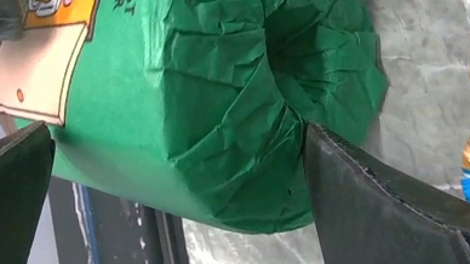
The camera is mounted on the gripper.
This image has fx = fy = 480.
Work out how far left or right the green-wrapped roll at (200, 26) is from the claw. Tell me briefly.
Roughly 7 mm right for the green-wrapped roll at (200, 26).
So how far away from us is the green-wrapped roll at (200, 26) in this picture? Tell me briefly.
Roughly 114 mm from the viewpoint.
